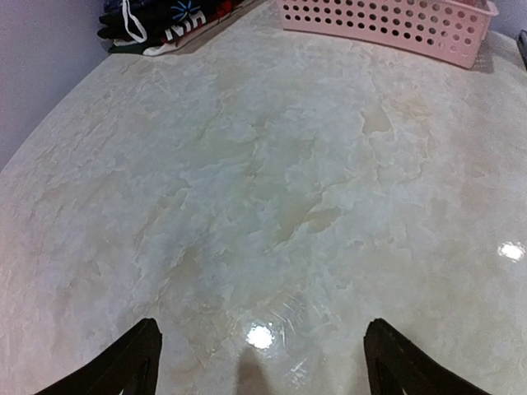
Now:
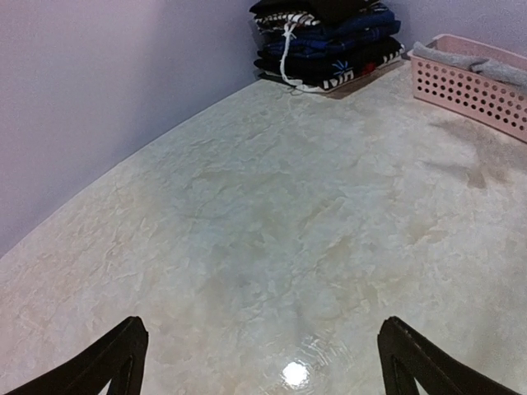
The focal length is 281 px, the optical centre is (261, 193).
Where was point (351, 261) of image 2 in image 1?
[200, 283]
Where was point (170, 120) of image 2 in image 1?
[21, 133]
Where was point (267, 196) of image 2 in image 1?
[101, 208]
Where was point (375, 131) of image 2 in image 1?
[229, 83]
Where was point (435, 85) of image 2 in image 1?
[306, 8]
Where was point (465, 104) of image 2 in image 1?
[349, 24]
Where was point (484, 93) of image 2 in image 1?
[372, 6]
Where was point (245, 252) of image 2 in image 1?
[84, 290]
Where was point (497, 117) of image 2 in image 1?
[395, 33]
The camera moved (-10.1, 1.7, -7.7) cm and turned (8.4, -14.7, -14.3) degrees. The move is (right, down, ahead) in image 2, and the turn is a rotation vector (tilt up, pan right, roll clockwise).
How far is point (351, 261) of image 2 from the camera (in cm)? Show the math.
In image 1: (200, 283)
Lens distortion: too large to triangulate
Depth: about 26.0 cm
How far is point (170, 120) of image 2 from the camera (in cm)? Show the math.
In image 1: (21, 133)
Lens distortion: too large to triangulate
Depth: about 56.2 cm
